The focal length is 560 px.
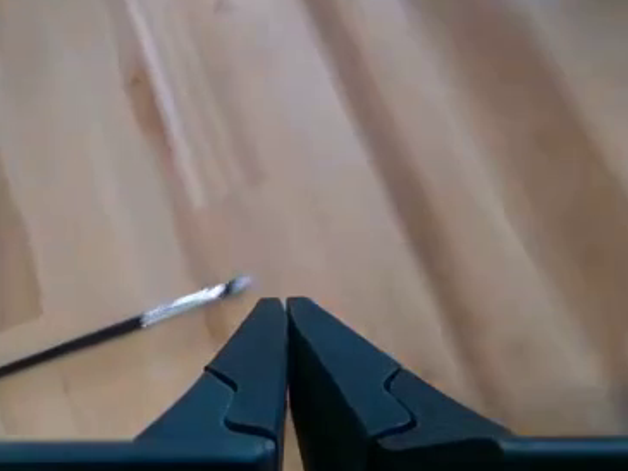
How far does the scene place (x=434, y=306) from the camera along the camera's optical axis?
0.797ft

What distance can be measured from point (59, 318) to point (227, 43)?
0.551ft

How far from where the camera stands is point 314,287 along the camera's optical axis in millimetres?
253

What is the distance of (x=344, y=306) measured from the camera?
24.9 cm

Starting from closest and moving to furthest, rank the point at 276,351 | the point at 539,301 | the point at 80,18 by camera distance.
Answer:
1. the point at 276,351
2. the point at 539,301
3. the point at 80,18

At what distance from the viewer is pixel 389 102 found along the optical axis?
0.265m

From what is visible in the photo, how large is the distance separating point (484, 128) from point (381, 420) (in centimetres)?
21.4

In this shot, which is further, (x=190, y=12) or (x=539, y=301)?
(x=190, y=12)

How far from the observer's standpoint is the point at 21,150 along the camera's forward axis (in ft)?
0.975

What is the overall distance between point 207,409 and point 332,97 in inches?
8.90

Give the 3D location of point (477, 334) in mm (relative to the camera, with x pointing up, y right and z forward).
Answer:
(-40, 65, 238)

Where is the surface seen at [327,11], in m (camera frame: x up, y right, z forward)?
(0.113, 0.006, 0.280)

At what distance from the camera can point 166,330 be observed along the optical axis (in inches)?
10.27

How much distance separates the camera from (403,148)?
0.851 ft

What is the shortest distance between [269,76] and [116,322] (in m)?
0.145

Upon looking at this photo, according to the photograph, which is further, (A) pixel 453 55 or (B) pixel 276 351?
(A) pixel 453 55

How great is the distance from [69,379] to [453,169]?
207 millimetres

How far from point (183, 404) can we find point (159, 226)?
0.219 meters

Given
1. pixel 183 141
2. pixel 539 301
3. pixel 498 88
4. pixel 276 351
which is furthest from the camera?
pixel 183 141

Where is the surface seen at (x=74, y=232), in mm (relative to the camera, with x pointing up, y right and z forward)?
(1, -126, 281)

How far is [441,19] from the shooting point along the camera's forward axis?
26.9 cm

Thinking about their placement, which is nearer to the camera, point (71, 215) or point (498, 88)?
point (498, 88)

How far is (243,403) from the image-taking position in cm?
6.4
